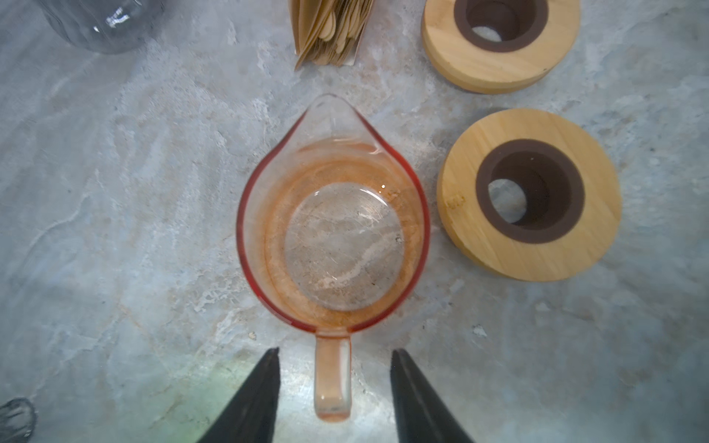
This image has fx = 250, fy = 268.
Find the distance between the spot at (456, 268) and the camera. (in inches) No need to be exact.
7 in.
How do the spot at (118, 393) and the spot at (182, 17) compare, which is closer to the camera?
The spot at (118, 393).
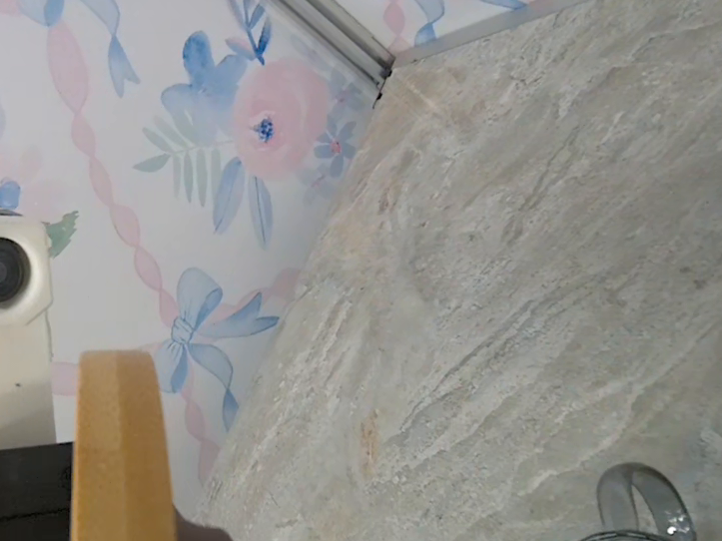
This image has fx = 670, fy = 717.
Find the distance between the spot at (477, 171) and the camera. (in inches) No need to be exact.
27 in.
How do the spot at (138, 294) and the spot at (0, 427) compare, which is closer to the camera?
The spot at (0, 427).
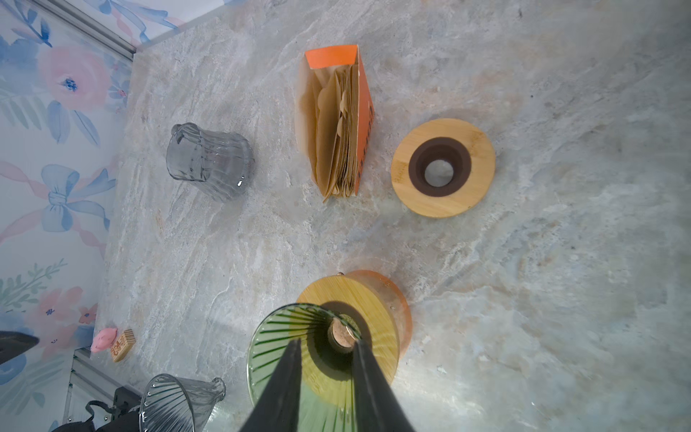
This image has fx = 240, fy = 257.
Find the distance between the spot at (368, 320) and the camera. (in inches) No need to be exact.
8 in.
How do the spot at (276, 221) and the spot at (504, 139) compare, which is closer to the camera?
The spot at (504, 139).
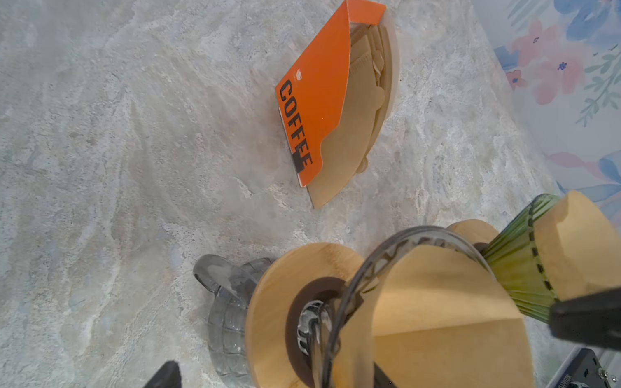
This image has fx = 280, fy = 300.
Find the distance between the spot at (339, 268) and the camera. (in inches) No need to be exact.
7 in.
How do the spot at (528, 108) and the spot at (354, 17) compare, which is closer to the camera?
The spot at (354, 17).
